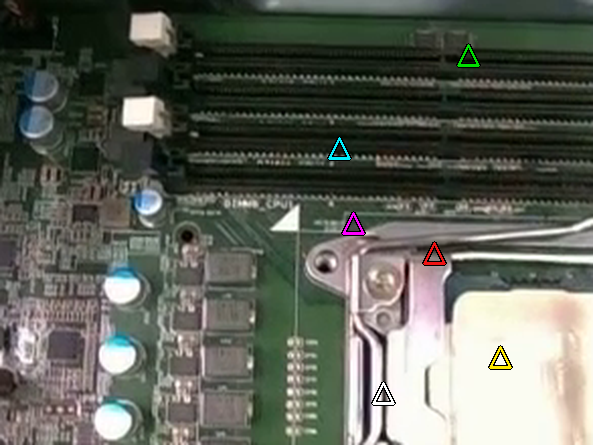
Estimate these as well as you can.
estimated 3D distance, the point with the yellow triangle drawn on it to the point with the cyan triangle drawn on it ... 2.4 in.
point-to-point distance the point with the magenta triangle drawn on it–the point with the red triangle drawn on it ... 0.8 in.
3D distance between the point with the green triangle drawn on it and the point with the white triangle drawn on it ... 3.3 in.
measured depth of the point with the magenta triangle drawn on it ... 7.4 in.
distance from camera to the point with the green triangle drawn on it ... 7.7 in.
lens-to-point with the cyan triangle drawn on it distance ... 7.5 in.
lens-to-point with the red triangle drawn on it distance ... 7.1 in.
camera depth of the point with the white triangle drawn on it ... 6.8 in.
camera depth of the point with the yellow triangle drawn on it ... 6.8 in.
